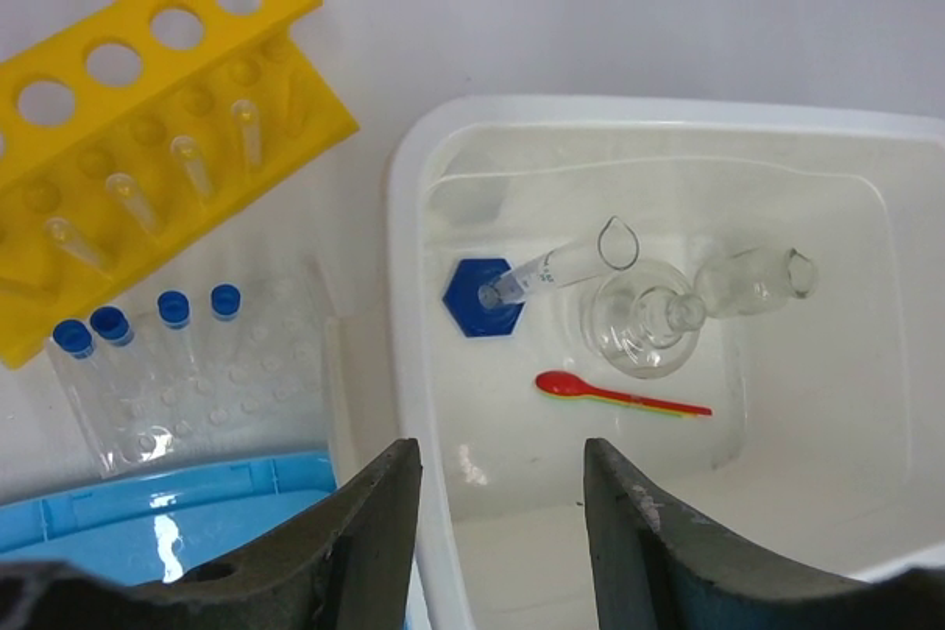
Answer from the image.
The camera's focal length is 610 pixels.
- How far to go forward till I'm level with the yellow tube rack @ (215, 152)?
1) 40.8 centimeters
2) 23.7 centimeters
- 2
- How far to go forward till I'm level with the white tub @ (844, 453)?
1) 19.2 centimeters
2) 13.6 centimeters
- 2
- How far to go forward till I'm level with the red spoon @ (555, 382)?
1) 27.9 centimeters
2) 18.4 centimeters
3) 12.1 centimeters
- 2
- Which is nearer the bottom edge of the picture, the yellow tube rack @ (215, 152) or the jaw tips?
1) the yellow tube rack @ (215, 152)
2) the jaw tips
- 2
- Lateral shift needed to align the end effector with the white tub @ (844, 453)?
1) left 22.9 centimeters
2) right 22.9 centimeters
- 2
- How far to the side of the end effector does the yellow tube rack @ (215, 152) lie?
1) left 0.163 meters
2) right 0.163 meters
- 1
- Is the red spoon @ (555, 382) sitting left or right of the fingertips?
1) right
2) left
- 1
